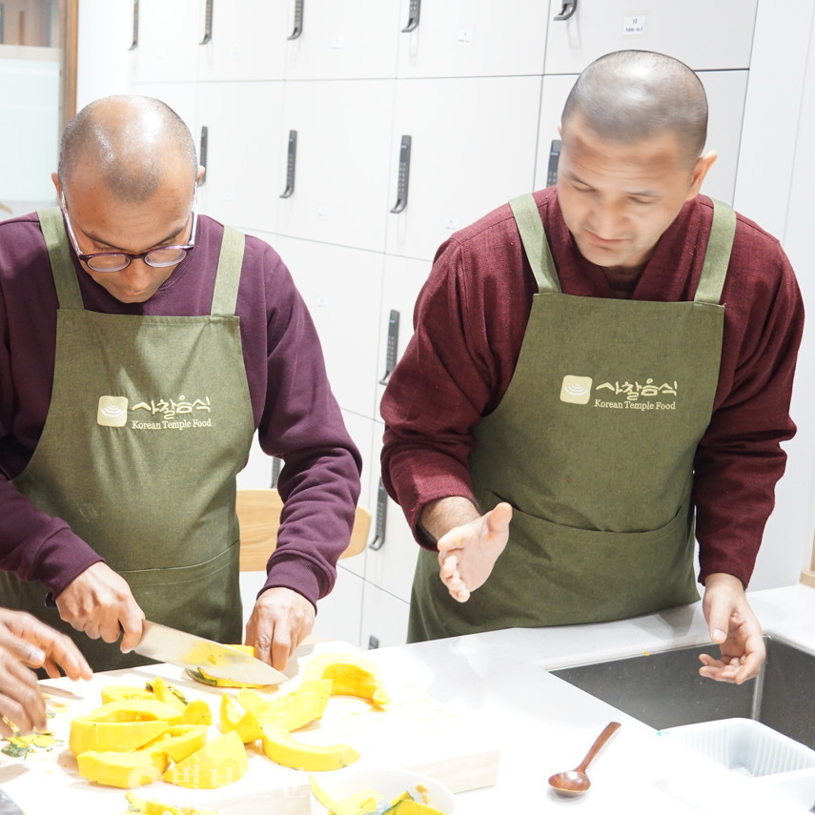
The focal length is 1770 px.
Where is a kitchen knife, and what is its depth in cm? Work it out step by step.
Position in the image: (204, 655)
Endpoints: (142, 636), (284, 680)
Apparent size = sqrt((284 - 142)^2 + (680 - 636)^2) = 149 px
True size ≈ 17.0 cm
Distance = focal length * true size / apparent size = 1770 * 17.0 / 149 = 201.9 cm
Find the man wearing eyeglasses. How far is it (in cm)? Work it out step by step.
Position in the image: (133, 404)
Endpoints: (70, 126), (187, 628)
Apparent size = sqrt((187 - 70)^2 + (628 - 126)^2) = 515 px
True size ≈ 62.7 cm
Distance = focal length * true size / apparent size = 1770 * 62.7 / 515 = 215.5 cm
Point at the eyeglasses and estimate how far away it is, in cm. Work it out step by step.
Position in the image: (129, 257)
Endpoints: (73, 249), (194, 245)
Apparent size = sqrt((194 - 73)^2 + (249 - 245)^2) = 121 px
True size ≈ 14.0 cm
Distance = focal length * true size / apparent size = 1770 * 14.0 / 121 = 204.8 cm
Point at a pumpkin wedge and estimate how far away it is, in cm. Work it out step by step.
Position in the image: (122, 724)
Endpoints: (70, 737), (182, 711)
Apparent size = sqrt((182 - 70)^2 + (737 - 711)^2) = 115 px
True size ≈ 12.0 cm
Distance = focal length * true size / apparent size = 1770 * 12.0 / 115 = 184.7 cm
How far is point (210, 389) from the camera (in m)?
2.176
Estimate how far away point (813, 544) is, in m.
2.598
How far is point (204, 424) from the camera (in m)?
2.175
